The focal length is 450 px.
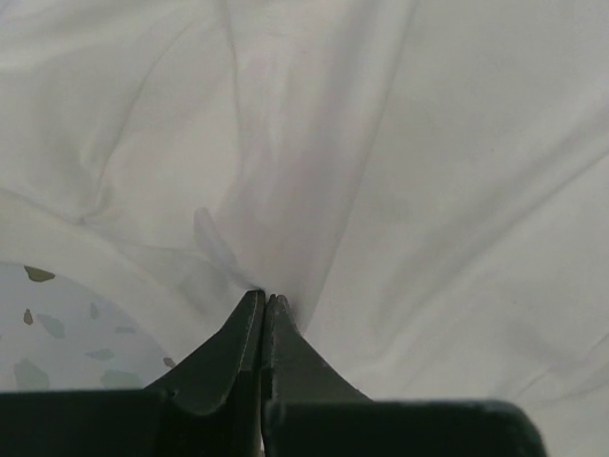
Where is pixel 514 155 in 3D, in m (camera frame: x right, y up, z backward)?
(0.090, 0.031, -0.194)

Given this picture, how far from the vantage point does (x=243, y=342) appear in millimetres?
98

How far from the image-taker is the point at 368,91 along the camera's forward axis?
18.6cm

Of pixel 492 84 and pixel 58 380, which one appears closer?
pixel 492 84

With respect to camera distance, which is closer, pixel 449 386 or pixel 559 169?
pixel 559 169

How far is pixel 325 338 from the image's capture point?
0.221 meters

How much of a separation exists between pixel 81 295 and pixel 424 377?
0.177 m

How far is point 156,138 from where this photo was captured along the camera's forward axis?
0.646 feet

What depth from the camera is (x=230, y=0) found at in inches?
7.10

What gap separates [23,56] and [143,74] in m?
0.052

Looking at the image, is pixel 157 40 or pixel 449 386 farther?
pixel 449 386

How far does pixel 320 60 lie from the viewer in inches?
7.32

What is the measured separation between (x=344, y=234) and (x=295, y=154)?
0.043 meters

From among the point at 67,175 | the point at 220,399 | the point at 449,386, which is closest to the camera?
the point at 220,399

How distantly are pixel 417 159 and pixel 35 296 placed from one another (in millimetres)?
199

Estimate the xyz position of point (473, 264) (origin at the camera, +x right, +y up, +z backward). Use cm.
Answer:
(7.8, -1.7, -20.8)

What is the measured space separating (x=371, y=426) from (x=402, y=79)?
176mm

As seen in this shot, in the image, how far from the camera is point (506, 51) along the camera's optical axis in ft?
0.599

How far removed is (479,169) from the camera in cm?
19.6

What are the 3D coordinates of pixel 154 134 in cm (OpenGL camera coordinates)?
(-6.7, 4.2, -19.7)

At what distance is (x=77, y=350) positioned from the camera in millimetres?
230

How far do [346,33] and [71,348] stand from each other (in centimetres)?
20.4

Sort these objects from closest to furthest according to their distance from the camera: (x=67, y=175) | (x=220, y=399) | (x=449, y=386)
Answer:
(x=220, y=399)
(x=67, y=175)
(x=449, y=386)
